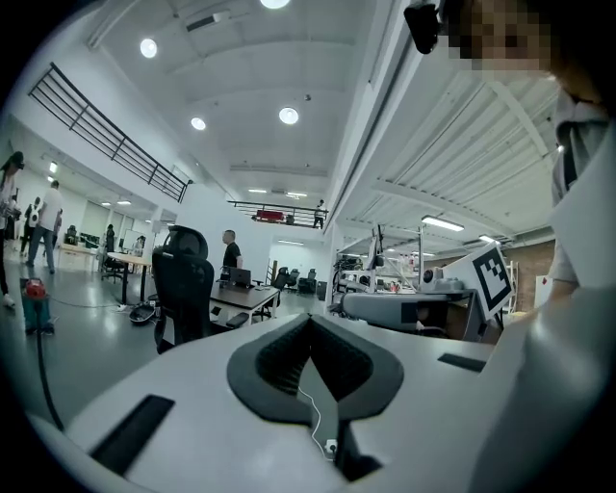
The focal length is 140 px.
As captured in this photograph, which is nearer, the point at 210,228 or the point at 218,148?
the point at 210,228

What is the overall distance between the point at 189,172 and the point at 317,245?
690.0 cm

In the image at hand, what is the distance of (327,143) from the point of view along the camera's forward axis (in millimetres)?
5081

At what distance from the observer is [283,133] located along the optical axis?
4.77 meters

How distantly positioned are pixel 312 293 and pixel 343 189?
4.98 meters

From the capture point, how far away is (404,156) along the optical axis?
1616mm

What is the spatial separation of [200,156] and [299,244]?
6.17 m

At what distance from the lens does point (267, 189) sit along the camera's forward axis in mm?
8705

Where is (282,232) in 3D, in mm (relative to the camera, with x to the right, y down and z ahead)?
(-1188, -484, 6345)

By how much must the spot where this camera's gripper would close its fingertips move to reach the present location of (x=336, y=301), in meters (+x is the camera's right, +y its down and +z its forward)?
(0.567, 1.195, 2.846)

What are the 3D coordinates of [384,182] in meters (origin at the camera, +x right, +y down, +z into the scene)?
(1.265, -1.030, 2.196)

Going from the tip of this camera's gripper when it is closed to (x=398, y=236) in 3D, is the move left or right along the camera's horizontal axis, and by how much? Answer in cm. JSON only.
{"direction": "right", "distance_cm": 99.6}

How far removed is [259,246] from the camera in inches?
178.35

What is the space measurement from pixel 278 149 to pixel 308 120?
6.581ft

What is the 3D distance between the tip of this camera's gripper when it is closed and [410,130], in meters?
1.87

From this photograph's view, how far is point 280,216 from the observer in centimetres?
666.9

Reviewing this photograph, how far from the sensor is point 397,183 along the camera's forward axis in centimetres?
220.8

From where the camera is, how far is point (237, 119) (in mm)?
4086

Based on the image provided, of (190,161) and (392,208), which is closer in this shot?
(392,208)

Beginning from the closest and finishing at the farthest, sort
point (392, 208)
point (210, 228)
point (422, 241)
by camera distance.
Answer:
1. point (422, 241)
2. point (392, 208)
3. point (210, 228)

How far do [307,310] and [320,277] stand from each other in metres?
3.03

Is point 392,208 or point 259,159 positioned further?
point 259,159

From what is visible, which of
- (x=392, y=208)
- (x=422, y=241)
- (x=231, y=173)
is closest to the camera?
(x=422, y=241)

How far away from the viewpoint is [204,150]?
4.98m

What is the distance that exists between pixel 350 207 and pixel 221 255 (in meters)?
4.21

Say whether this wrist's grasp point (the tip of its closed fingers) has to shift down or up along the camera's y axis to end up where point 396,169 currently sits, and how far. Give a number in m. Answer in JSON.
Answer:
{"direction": "up", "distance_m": 1.188}

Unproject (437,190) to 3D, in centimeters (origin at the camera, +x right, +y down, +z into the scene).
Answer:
(235.2, -98.1, 208.0)
